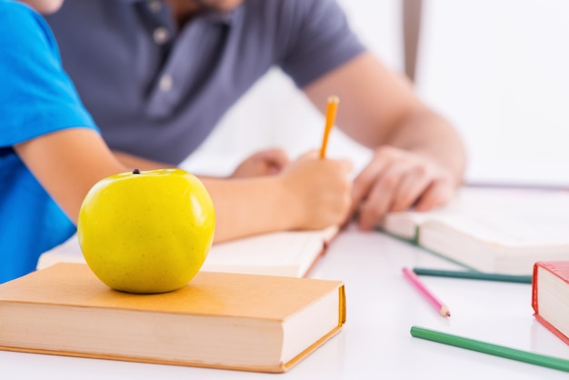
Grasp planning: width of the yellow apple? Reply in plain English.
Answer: I'd estimate 83 millimetres.
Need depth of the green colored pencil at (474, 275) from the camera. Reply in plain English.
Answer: That's 920 millimetres.
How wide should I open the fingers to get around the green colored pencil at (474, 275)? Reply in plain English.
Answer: It measures about 7 millimetres.
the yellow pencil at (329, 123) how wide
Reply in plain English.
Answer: Looks like 6 millimetres.
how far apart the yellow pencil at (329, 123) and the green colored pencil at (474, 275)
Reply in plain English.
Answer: That's roughly 204 millimetres.
